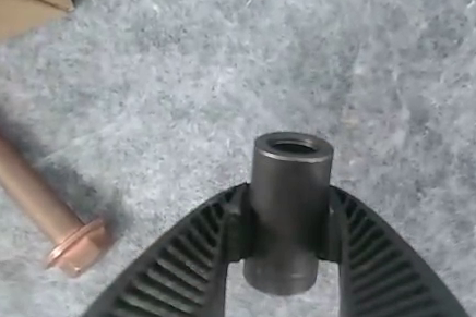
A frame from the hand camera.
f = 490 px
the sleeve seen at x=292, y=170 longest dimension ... 4.1 centimetres
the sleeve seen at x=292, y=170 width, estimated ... 1.9 centimetres
